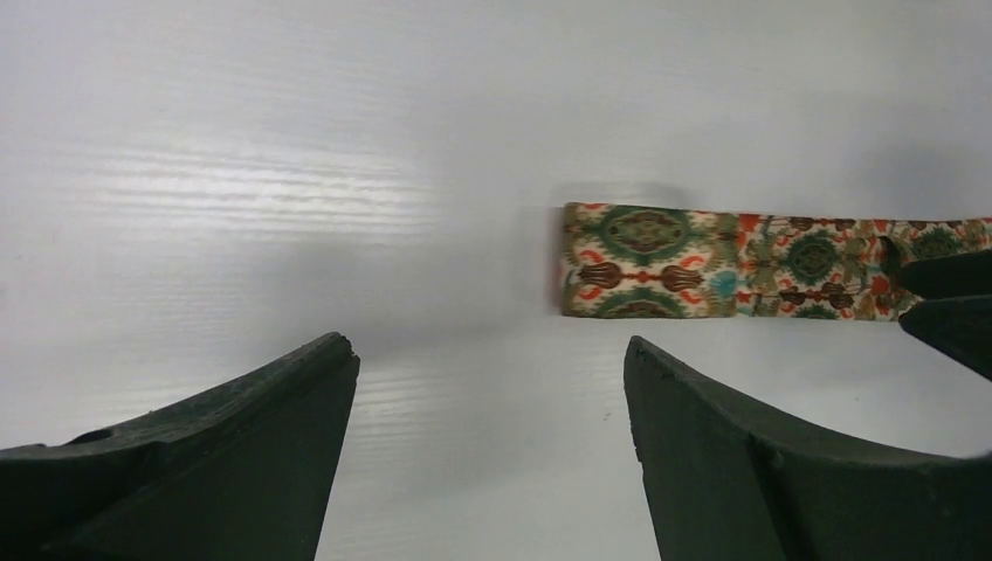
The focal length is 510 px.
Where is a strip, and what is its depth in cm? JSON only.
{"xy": [655, 262], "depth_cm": 21.9}
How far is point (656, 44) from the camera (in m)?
0.25
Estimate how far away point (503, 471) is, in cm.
24.5
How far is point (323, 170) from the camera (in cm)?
20.7
